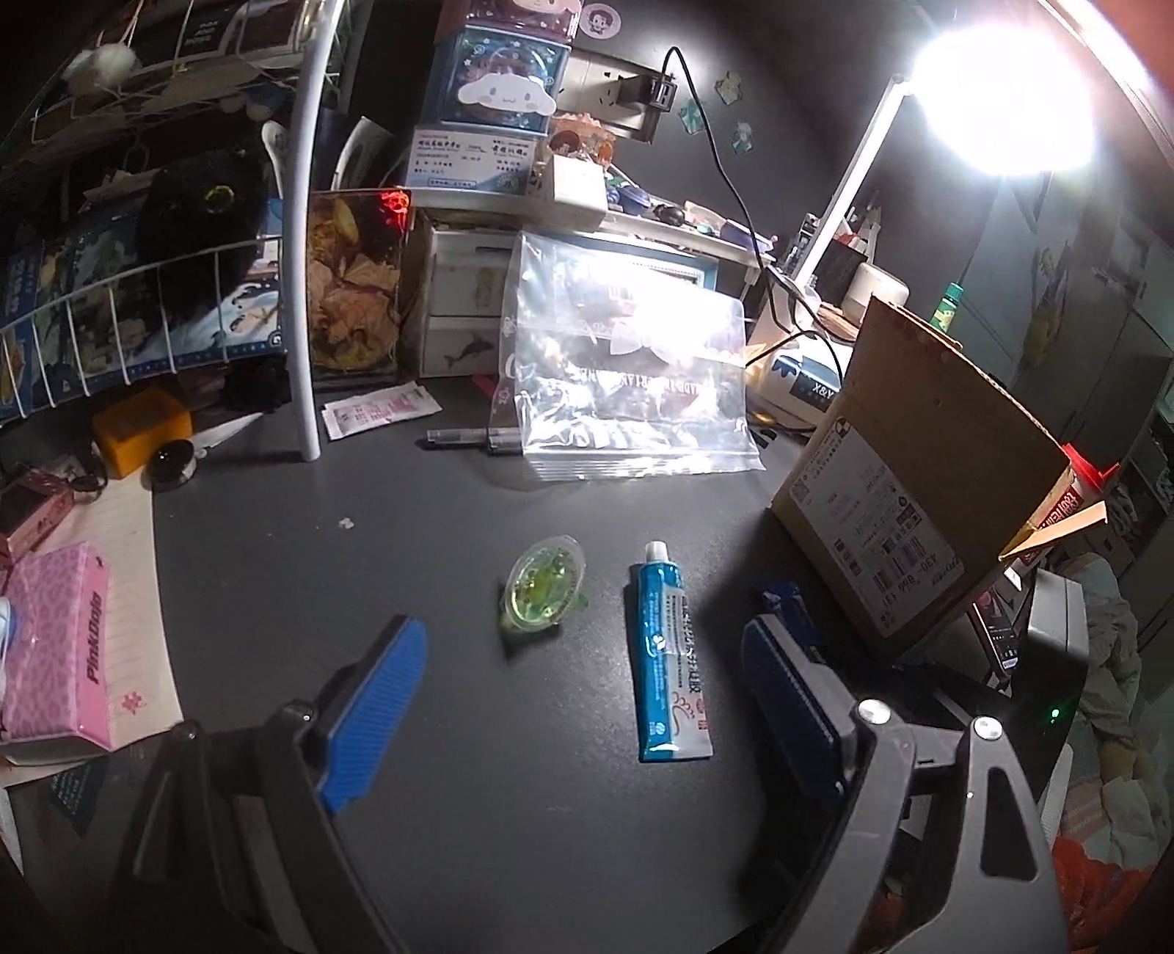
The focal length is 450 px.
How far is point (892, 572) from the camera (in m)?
0.23
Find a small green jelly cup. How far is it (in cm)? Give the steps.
Location: (541, 591)
Edge pixels: (527, 634), (558, 536)
Span in the image = sqrt((558 - 527)^2 + (634 - 536)^2) = 103 px
Physical span ≈ 5.0 cm
Distance = focal length * physical span / span in the image = 450 * 5.0 / 103 = 21.8 cm
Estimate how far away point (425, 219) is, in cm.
27.5
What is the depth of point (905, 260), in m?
0.51
